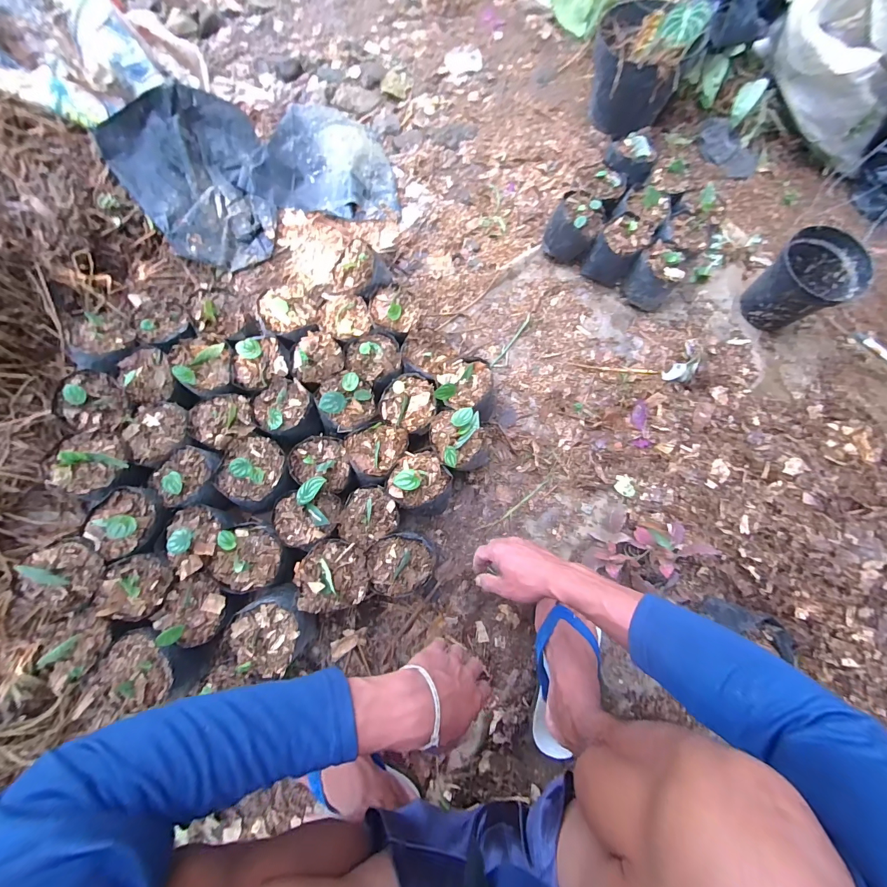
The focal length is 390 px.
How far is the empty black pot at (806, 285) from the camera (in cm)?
76.5
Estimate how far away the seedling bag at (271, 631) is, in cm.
56.8
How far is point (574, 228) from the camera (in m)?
0.757
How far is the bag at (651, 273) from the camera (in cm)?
76.7
